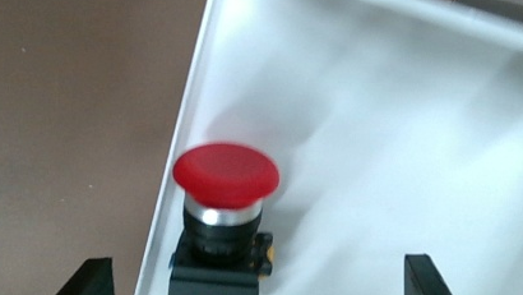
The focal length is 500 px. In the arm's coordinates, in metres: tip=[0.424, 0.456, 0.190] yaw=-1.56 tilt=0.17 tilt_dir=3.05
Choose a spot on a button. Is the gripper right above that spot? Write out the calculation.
Button: pixel (222, 217)
Where the gripper would land: (264, 212)
Error right in the picture ≈ -0.016 m
Error up in the picture ≈ 0.002 m
Picture right, in the arm's axes = (cos(yaw), sin(yaw)) = (cos(-1.56), sin(-1.56)) = (0.011, -1.000)
Picture up, in the arm's axes = (-sin(yaw), cos(yaw)) = (1.000, 0.011)
Move = error right × picture right + error up × picture up = -0.016 × (0.011, -1.000) + 0.002 × (1.000, 0.011) = (0.002, 0.016) m
Goal = tip + move = (0.424, 0.456) + (0.002, 0.016) = (0.426, 0.472) m
Distance to move = √(0.002² + 0.016²) = 0.016 m
Lined up (within 0.02 m)? 0.016 < 0.02, so yes
